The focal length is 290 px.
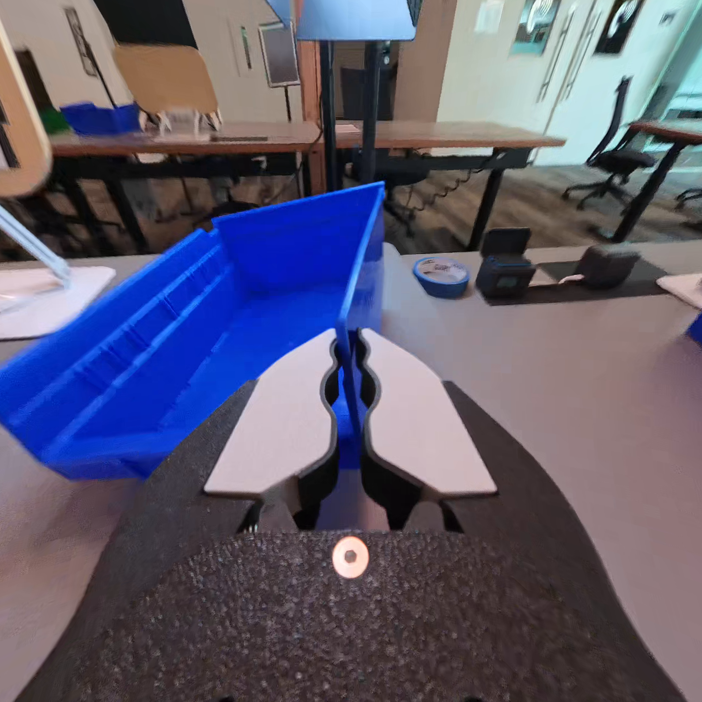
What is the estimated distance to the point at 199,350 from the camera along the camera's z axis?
0.299 meters

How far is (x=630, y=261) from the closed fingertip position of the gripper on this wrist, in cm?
59.0

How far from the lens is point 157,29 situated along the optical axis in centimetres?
110.5

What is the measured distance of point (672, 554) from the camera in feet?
0.707

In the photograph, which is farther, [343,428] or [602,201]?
[602,201]

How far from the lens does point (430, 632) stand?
42 millimetres

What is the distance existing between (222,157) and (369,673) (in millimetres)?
1773

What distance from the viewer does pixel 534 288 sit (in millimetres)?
504

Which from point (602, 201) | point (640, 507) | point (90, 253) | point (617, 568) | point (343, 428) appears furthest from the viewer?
point (602, 201)

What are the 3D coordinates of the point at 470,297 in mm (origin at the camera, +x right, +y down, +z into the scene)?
(195, -87, 480)

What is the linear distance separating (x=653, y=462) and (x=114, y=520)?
1.465ft

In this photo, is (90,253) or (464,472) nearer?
(464,472)

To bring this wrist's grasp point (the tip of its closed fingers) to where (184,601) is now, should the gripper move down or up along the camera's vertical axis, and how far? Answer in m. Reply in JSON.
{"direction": "down", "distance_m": 0.046}

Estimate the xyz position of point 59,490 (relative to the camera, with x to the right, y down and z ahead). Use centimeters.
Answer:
(-21.3, 10.2, 21.5)

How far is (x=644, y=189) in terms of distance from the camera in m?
2.159

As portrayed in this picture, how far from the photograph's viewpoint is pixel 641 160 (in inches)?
105.57

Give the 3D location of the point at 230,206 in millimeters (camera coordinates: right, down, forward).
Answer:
(-946, -1136, 2313)

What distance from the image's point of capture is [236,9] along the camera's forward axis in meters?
4.308

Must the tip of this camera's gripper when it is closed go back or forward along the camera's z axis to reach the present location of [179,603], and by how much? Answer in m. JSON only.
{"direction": "back", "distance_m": 0.100}

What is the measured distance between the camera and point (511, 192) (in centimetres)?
347.4

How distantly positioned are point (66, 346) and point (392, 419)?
0.758 ft

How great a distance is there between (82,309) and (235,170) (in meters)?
1.313

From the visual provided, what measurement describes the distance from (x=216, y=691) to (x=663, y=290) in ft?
2.450

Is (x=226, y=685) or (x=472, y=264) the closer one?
(x=226, y=685)

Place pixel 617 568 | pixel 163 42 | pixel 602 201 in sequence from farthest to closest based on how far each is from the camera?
pixel 602 201 > pixel 163 42 > pixel 617 568

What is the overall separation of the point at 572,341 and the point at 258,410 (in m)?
0.459

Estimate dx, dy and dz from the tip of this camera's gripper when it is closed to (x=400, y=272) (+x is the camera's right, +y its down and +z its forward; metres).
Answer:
(0.079, -0.118, 0.328)
